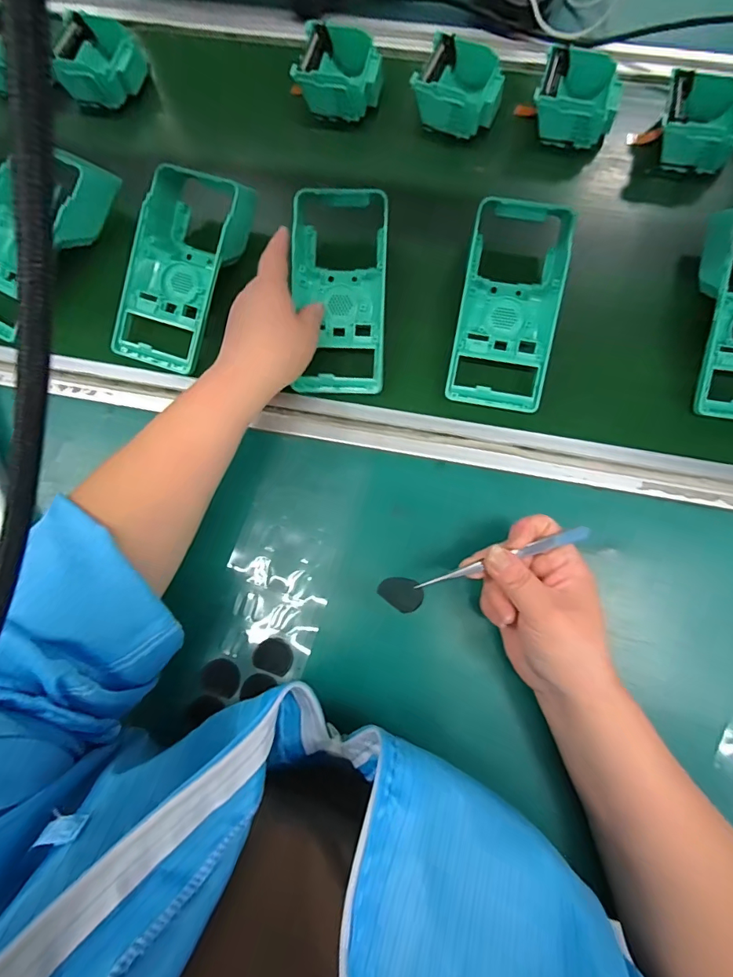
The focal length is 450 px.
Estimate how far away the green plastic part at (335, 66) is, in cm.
45.6
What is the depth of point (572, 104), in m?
0.423
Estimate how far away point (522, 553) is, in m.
0.299
